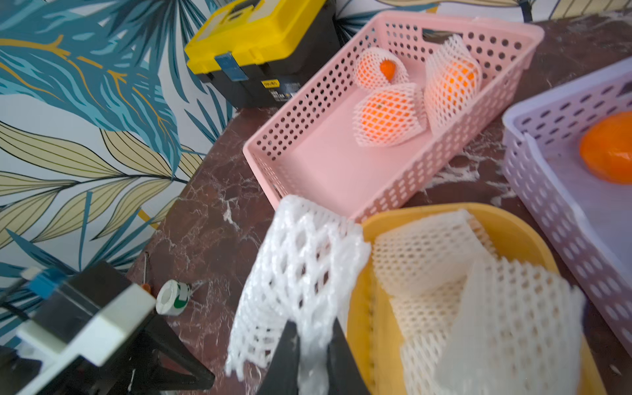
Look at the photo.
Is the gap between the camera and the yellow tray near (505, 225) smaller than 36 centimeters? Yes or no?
yes
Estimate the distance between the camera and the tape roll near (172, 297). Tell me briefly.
39.4 centimeters or so.
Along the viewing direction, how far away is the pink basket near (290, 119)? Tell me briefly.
41.6 centimeters from the camera.
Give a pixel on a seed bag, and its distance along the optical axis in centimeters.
There isn't a seed bag in this view.
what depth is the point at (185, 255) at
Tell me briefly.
The depth is 47.4 centimeters.
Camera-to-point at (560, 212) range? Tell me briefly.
The point at (560, 212) sits about 18.3 centimeters away.
